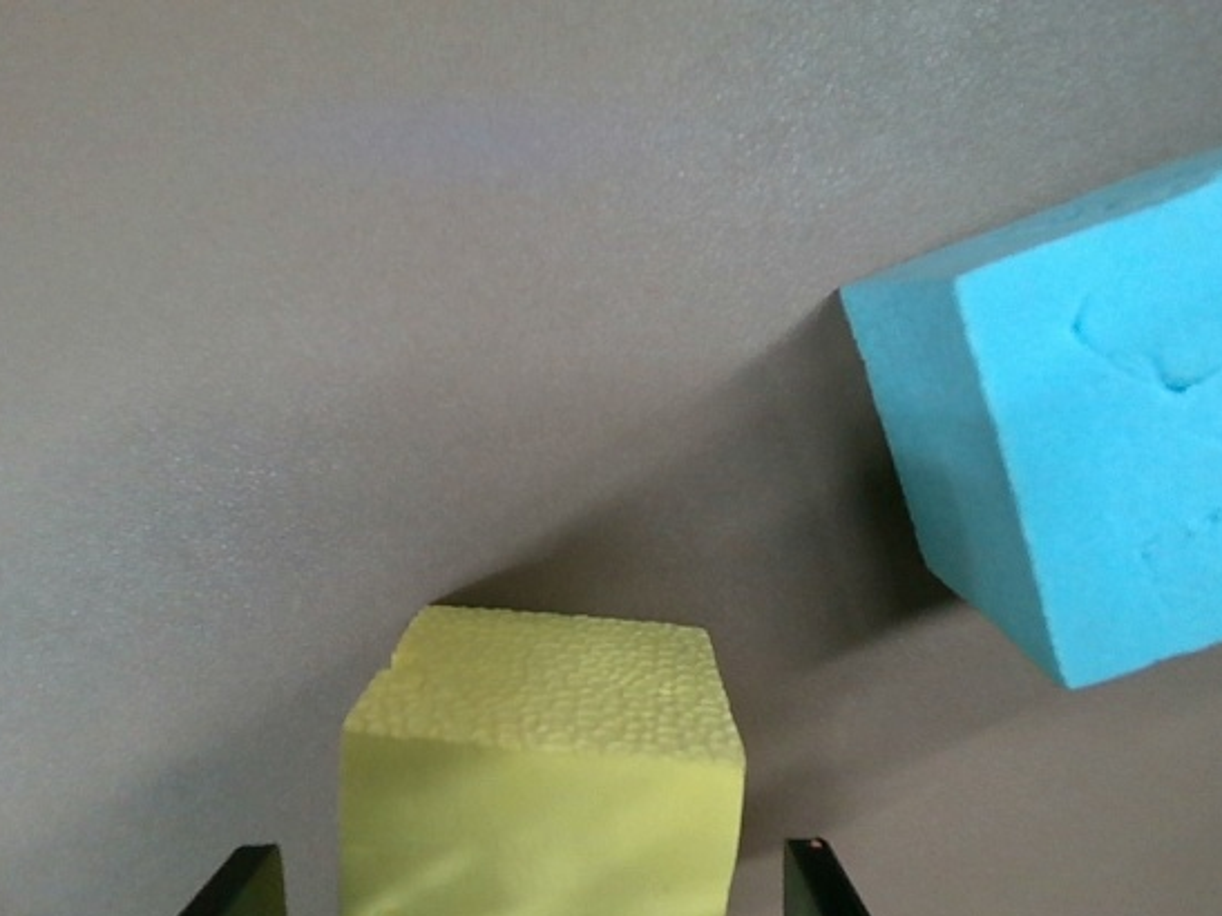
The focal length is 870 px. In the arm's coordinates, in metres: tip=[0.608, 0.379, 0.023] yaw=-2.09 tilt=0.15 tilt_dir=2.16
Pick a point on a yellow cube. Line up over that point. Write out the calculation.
Yellow cube: pixel (539, 861)
Spot straight below the gripper: (535, 854)
Offset right in the picture: about 0.006 m
Offset up in the picture: about 0.022 m
Picture right, in the arm's axes = (cos(yaw), sin(yaw)) = (cos(-2.09), sin(-2.09)) = (-0.496, -0.868)
Picture up, in the arm's axes = (-sin(yaw), cos(yaw)) = (0.868, -0.496)
Move = offset right * picture right + offset up * picture up = 0.006 * (-0.496, -0.868) + 0.022 * (0.868, -0.496) = (0.016, -0.016) m
New position = tip + move = (0.608, 0.379) + (0.016, -0.016) = (0.624, 0.363) m
Length of the move = sqrt(0.016^2 + (-0.016)^2) = 0.023 m
Already lined up (within 0.02 m)? 0.023 >= 0.02, so no
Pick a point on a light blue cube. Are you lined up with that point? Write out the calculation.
Light blue cube: pixel (1102, 425)
Spot straight below the gripper: (535, 854)
Offset right in the picture: about 0.079 m
Offset up in the picture: about 0.084 m
Picture right, in the arm's axes = (cos(yaw), sin(yaw)) = (cos(-2.09), sin(-2.09)) = (-0.496, -0.868)
Picture up, in the arm's axes = (-sin(yaw), cos(yaw)) = (0.868, -0.496)
Move = offset right * picture right + offset up * picture up = 0.079 * (-0.496, -0.868) + 0.084 * (0.868, -0.496) = (0.034, -0.110) m
New position = tip + move = (0.608, 0.379) + (0.034, -0.110) = (0.642, 0.269) m
Length of the move = sqrt(0.034^2 + (-0.110)^2) = 0.115 m
Lined up (within 0.02 m)? 0.115 >= 0.02, so no
